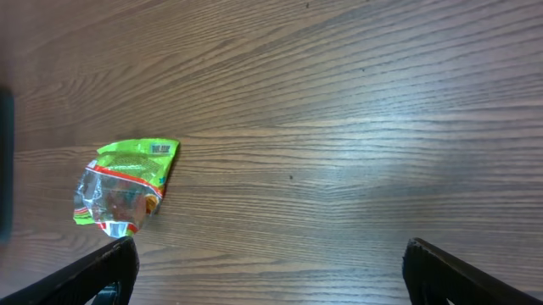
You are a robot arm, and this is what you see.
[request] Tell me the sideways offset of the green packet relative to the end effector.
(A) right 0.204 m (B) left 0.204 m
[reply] (B) left 0.204 m
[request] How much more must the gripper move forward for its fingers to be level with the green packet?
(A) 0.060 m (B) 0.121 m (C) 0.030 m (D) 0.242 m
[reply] (D) 0.242 m
